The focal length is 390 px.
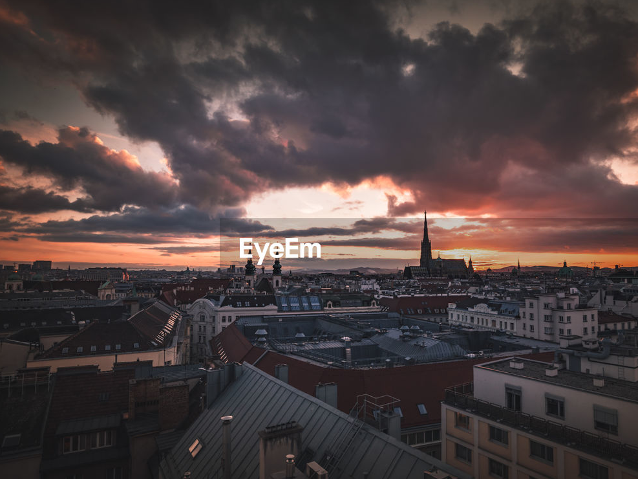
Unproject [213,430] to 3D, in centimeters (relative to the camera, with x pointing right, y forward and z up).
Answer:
(-514, 1946, -951)

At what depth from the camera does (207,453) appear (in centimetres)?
1795

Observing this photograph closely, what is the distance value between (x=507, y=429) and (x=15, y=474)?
26.2m

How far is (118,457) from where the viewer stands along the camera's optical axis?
22.8 m

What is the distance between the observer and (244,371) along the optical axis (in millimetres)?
24010

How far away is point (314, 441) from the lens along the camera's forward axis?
14779 mm

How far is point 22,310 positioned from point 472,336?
245 ft

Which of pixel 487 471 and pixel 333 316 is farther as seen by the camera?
pixel 333 316

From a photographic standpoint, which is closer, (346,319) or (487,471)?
(487,471)

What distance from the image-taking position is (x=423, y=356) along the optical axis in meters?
41.6

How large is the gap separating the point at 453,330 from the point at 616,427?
38355 millimetres

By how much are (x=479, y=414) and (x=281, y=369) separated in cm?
1222

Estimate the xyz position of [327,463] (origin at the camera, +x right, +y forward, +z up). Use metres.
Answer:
(0.32, 13.32, -7.79)

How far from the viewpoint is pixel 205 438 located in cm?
1952

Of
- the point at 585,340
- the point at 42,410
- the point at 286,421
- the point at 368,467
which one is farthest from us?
the point at 585,340

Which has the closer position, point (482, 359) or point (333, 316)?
point (482, 359)

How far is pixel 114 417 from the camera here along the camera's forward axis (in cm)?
2439

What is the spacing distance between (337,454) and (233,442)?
6.42 meters

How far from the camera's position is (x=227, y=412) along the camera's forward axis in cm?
2058

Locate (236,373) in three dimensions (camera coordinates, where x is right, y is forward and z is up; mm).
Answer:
(-4929, 23832, -8209)

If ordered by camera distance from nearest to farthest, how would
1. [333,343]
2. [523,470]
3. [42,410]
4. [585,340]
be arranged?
[523,470] < [42,410] < [585,340] < [333,343]

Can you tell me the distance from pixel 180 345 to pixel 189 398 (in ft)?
144

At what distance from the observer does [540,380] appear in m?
21.6
